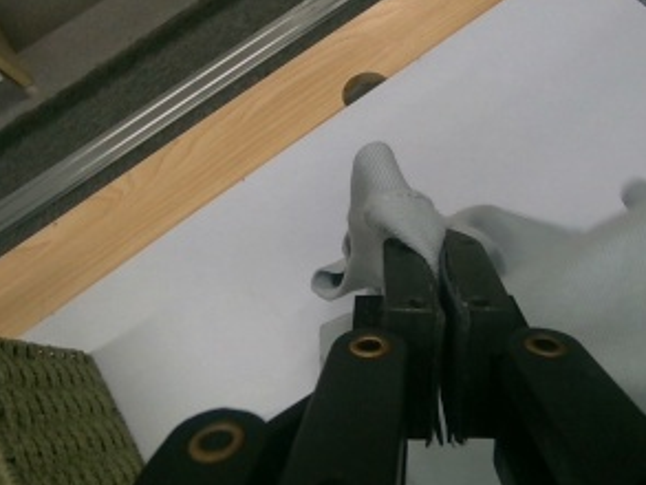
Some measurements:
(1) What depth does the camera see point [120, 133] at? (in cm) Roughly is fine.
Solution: Roughly 126 centimeters from the viewpoint.
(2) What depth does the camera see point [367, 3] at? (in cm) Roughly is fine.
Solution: Roughly 126 centimeters from the viewpoint.
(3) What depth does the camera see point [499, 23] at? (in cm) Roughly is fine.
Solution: Roughly 44 centimeters from the viewpoint.
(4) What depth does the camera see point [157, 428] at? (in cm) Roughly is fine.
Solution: Roughly 39 centimeters from the viewpoint.
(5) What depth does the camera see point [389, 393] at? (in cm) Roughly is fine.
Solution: Roughly 6 centimeters from the viewpoint.
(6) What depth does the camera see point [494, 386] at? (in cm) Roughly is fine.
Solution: Roughly 7 centimeters from the viewpoint.
